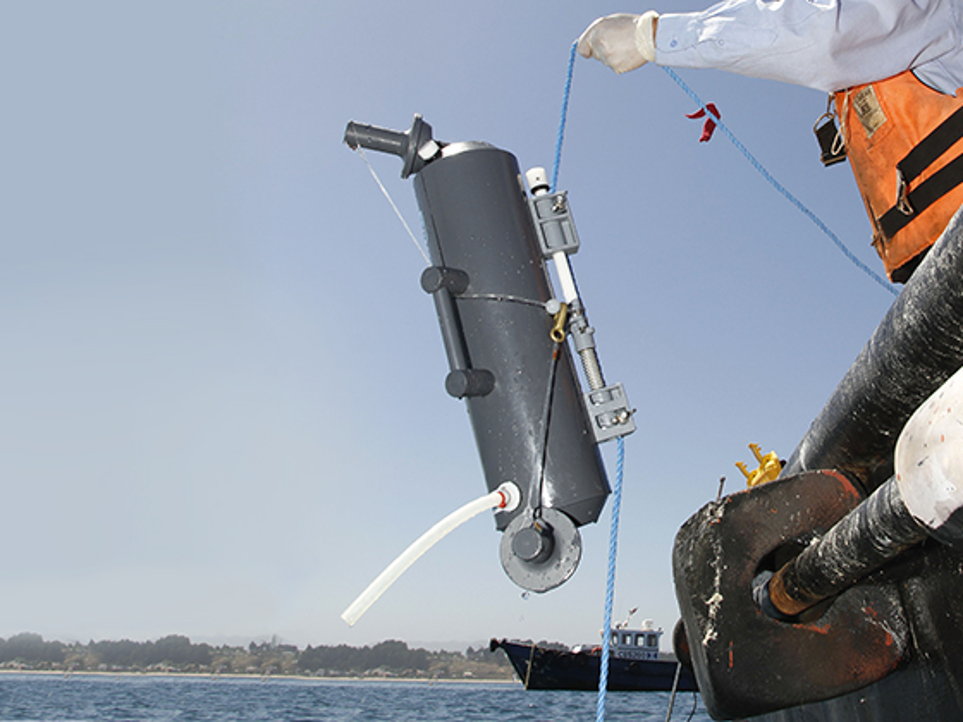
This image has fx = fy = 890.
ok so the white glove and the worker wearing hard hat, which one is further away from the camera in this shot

the white glove

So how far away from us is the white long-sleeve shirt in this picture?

1.65 m

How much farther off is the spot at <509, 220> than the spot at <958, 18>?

1.25 m

